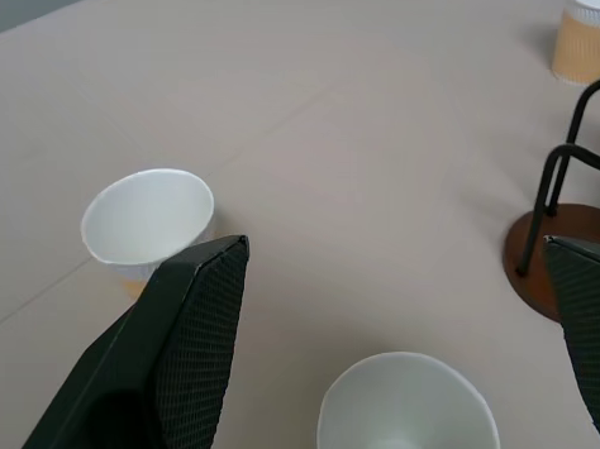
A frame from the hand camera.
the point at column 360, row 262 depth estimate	34 cm.
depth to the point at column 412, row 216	36 cm.
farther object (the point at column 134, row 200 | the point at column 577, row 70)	The point at column 577, row 70.
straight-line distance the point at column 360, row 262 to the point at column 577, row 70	28 cm.
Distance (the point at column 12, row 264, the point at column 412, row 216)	28 cm.
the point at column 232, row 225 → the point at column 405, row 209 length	13 cm.
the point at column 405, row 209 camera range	36 cm.
